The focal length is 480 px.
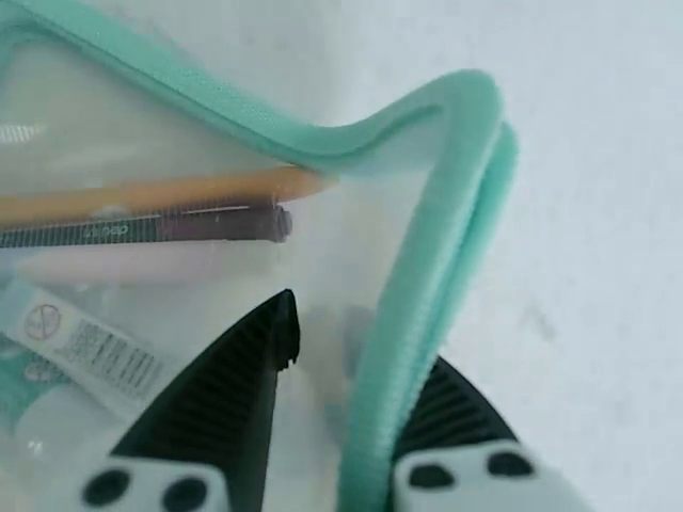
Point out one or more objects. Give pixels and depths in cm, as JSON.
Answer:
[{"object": "yellow pencil", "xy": [159, 192], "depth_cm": 13.2}, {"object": "dark pencil", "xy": [159, 227], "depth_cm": 13.3}]

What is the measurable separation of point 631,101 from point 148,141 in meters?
0.137

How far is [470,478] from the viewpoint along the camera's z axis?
0.074m

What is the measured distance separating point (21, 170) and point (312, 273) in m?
0.085

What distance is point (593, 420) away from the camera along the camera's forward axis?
165 millimetres

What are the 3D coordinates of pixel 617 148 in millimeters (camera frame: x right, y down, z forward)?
(79, -32, 143)

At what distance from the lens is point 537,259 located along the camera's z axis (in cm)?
15.2

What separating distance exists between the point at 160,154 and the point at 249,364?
66 mm

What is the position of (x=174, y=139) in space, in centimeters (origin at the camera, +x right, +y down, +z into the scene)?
(-4.9, -3.2, 13.2)

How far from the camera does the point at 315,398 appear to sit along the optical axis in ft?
0.516

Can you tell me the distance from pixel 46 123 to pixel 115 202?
28mm

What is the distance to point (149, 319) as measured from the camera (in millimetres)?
142

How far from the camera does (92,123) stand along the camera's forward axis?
132 millimetres

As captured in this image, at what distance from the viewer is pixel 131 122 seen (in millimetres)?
132

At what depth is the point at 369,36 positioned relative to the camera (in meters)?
0.135
